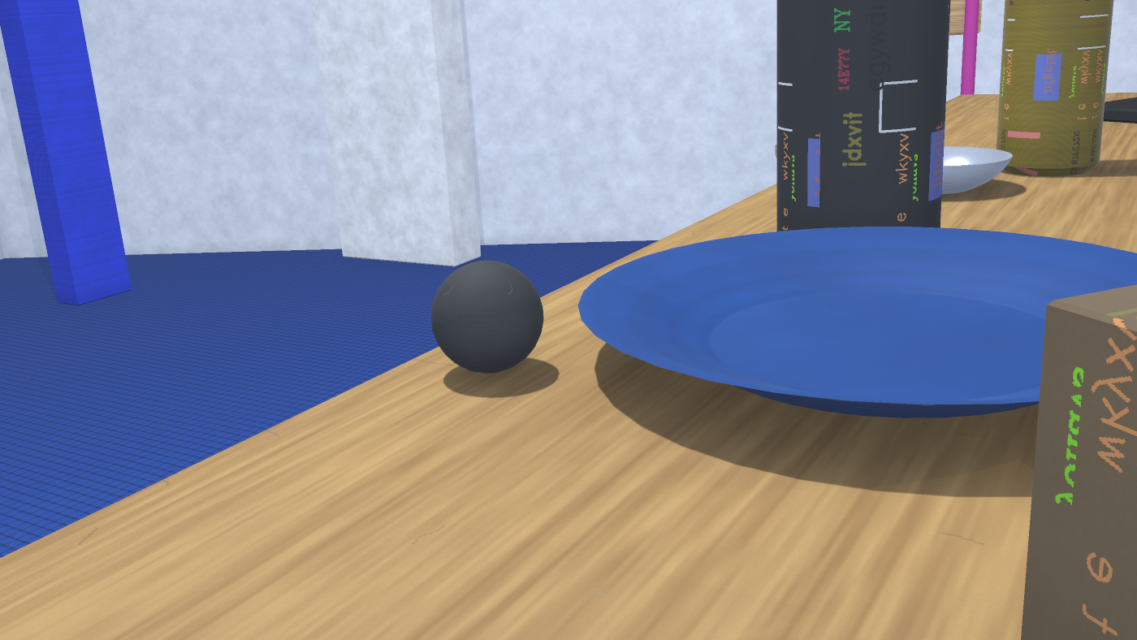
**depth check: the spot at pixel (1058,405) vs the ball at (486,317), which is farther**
The ball at (486,317)

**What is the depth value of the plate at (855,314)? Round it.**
40 cm

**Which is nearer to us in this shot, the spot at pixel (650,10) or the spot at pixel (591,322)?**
The spot at pixel (591,322)

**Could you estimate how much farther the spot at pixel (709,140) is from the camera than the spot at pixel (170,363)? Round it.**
89 cm

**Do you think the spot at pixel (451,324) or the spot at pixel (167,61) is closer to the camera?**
The spot at pixel (451,324)

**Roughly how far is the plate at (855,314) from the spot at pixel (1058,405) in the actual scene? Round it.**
24 cm

